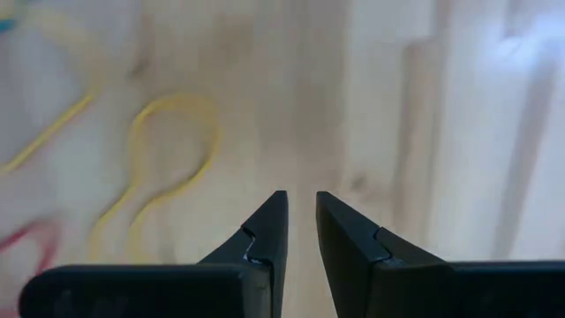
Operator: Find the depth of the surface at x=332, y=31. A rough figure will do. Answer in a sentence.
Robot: The distance from the camera to the surface at x=332, y=31 is 131 millimeters.
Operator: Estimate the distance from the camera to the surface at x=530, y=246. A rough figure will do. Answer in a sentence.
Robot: The surface at x=530, y=246 has a depth from the camera of 202 millimeters.
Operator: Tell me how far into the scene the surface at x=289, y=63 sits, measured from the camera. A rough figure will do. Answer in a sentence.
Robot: From where the picture was taken, the surface at x=289, y=63 is about 131 millimeters away.
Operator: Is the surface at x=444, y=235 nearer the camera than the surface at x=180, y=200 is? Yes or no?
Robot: no
